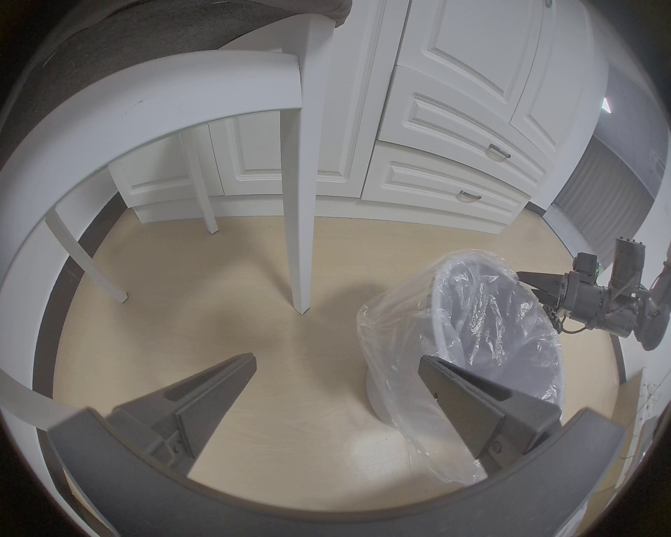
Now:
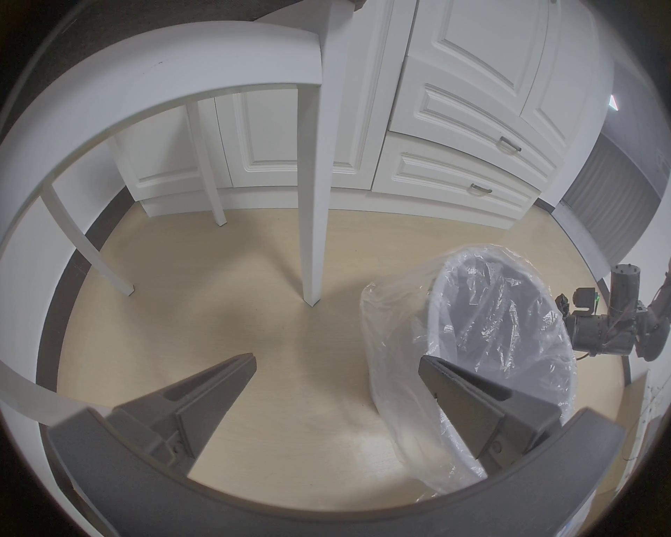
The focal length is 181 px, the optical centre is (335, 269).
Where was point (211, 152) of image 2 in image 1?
[203, 161]
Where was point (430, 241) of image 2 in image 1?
[419, 247]
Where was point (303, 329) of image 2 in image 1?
[294, 336]
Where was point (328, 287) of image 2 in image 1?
[318, 294]
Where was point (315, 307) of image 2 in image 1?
[305, 315]
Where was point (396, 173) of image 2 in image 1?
[385, 181]
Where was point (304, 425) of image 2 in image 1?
[296, 429]
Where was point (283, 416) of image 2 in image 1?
[275, 421]
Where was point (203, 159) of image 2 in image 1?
[195, 168]
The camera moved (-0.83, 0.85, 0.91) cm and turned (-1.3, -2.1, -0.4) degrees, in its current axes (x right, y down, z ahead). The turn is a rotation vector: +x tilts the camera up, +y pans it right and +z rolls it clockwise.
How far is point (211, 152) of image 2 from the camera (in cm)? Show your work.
In image 1: (203, 161)
Lens distortion: too large to triangulate
Depth by eye ≈ 35.4 cm
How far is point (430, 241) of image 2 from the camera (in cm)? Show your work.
In image 1: (419, 247)
Lens distortion: too large to triangulate
Depth by eye ≈ 53.9 cm
